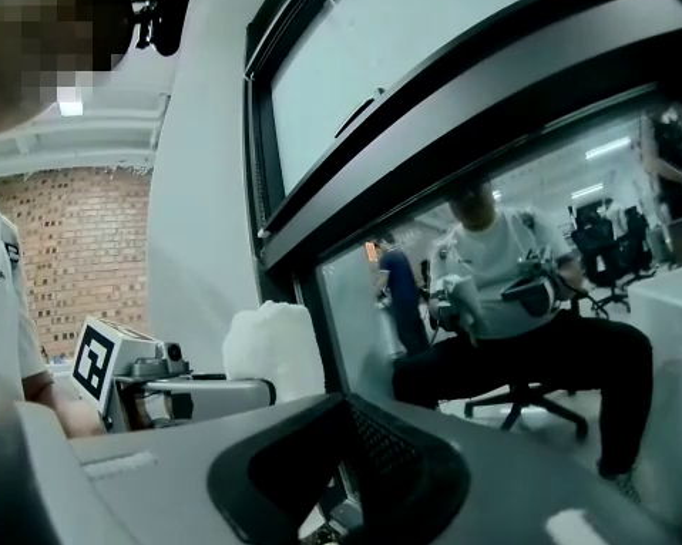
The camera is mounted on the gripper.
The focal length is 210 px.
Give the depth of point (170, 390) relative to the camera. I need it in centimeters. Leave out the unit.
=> 11.5
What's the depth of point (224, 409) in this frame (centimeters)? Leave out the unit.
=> 12.3
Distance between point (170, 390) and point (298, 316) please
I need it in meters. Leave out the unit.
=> 0.112
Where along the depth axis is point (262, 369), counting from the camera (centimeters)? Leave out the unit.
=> 14.9
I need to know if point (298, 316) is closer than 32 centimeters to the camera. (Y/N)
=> Y
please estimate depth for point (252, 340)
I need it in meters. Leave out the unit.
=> 0.155
